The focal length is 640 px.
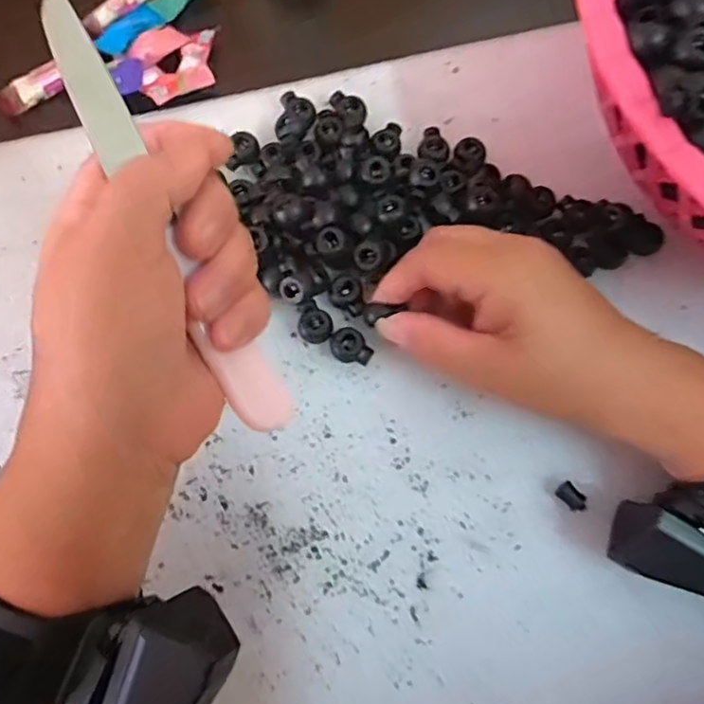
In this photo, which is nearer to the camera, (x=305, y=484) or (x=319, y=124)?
(x=305, y=484)

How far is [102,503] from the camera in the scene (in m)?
0.199

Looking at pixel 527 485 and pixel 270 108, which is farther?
pixel 270 108

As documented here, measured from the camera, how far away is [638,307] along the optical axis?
0.355 metres

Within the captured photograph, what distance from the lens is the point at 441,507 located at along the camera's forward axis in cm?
31.6

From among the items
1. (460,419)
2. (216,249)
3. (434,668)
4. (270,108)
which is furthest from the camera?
(270,108)

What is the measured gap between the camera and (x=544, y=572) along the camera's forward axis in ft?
1.021

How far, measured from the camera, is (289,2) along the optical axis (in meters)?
0.409

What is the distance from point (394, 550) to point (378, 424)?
61 mm

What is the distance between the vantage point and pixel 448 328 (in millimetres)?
292

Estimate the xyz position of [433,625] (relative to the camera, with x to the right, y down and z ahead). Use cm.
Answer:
(3.8, 12.8, 30.1)

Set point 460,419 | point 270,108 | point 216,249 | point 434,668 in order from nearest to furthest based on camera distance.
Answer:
point 216,249 → point 434,668 → point 460,419 → point 270,108

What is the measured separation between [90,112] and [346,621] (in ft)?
0.786

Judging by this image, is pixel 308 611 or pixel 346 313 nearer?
pixel 308 611

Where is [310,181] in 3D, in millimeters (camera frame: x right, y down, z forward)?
(-22, -90, 340)

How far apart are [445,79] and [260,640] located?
0.322 m

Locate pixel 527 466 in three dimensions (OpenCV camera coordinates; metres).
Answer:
(0.087, 0.057, 0.324)

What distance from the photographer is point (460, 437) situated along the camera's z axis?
0.325m

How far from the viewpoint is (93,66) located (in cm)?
21.8

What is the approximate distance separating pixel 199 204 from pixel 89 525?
0.368 feet

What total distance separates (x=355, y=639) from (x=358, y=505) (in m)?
0.060

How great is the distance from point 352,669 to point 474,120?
0.981 feet

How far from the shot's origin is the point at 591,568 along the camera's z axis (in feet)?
1.023
